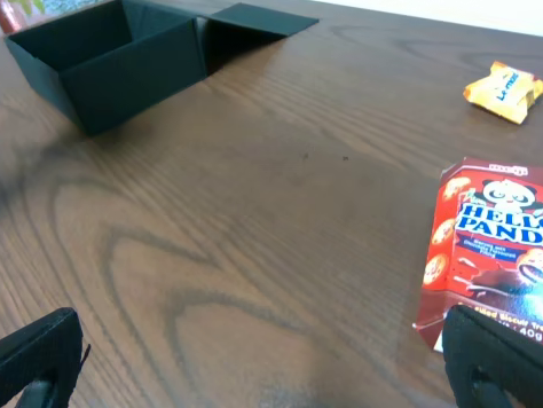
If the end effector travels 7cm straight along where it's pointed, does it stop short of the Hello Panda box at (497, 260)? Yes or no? yes
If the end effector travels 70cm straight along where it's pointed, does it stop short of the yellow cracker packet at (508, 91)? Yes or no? no
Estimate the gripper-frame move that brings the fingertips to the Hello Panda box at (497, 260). The gripper should go 13.7cm to the right, 4.8cm down and 10.6cm forward.
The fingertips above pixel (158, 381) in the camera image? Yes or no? Yes.
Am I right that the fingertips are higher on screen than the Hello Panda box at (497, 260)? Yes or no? No.
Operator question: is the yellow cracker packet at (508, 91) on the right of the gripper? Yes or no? yes
